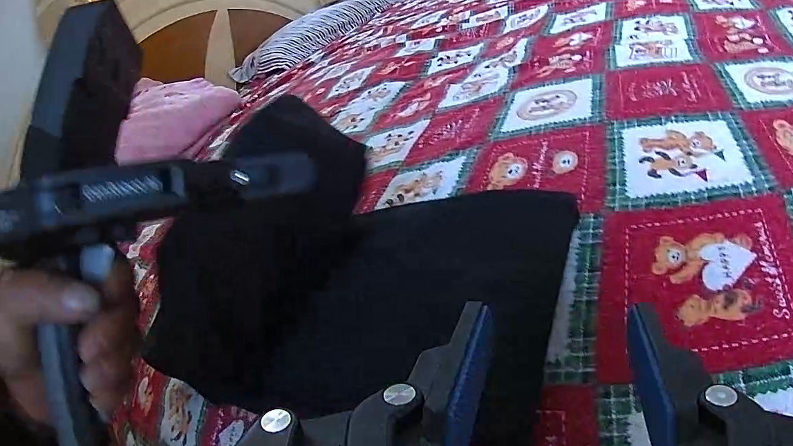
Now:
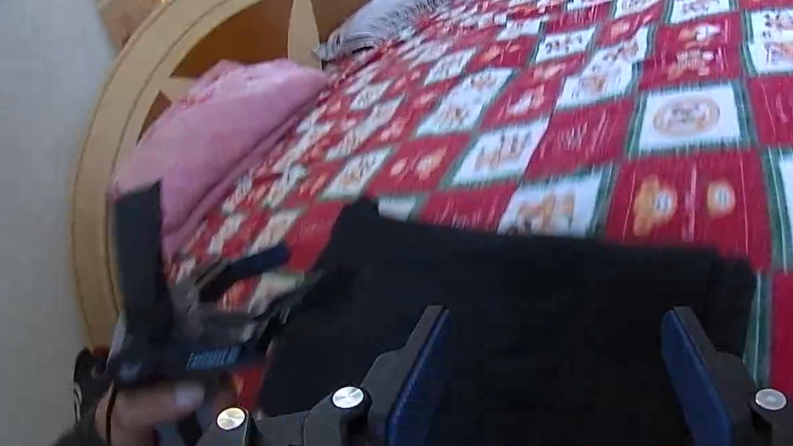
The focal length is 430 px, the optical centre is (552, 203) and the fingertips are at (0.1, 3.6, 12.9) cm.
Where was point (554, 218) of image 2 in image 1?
[423, 191]
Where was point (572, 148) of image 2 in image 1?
[446, 137]
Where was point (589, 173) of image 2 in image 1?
[457, 154]
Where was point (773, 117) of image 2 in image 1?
[623, 99]
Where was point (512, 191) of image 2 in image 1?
[392, 175]
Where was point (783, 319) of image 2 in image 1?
[613, 247]
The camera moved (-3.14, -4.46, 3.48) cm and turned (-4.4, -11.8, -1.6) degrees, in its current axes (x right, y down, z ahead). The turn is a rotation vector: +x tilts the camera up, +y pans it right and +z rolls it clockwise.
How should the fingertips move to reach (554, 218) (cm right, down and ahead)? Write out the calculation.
In image 1: (423, 191)
Lens distortion: small
Without the rotation = (423, 191) rotated by (4.4, 11.8, 1.6) degrees = (516, 157)
Shift in y = 157 - 218 = -61 px
Pixels from centre = 157 - 203 = -46 px
Depth = (focal length × move down - pixels from centre × move ahead) / shift = (430 × (-4.46) - (-46) × 3.48) / (-61) = (-1917.8 - (-160.08)) / (-61) = -1757.72 / (-61) = 28.8 cm
Right of the camera = (x - centre x) × depth / focal length = (554 - 552) × 28.8 / 430 = 0.1 cm
Down from the camera = (y - centre y) × depth / focal length = (218 - 203) × 28.8 / 430 = 1.0 cm
From the fingertips = (right, down, depth) - fingertips = (0.1, 1.0, 28.8) - (0.1, 3.6, 12.9) = (0.0, -2.6, 15.9) cm
Between the fingers? no
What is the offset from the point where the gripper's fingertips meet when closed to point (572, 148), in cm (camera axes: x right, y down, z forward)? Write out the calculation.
In image 1: (446, 137)
Lens distortion: small
Without the rotation = (446, 137) rotated by (4.4, 11.8, 1.6) degrees = (538, 103)
Shift in y = 103 - 148 = -45 px
Pixels from centre = 103 - 203 = -100 px
Depth = (focal length × move down - pixels from centre × move ahead) / shift = (430 × (-4.46) - (-100) × 3.48) / (-45) = (-1917.8 - (-348)) / (-45) = -1569.8 / (-45) = 34.9 cm
Right of the camera = (x - centre x) × depth / focal length = (572 - 552) × 34.9 / 430 = 1.6 cm
Down from the camera = (y - centre y) × depth / focal length = (148 - 203) × 34.9 / 430 = -4.5 cm
From the fingertips = (right, down, depth) - fingertips = (1.6, -4.5, 34.9) - (0.1, 3.6, 12.9) = (1.5, -8.1, 22.0) cm
Between the fingers? no
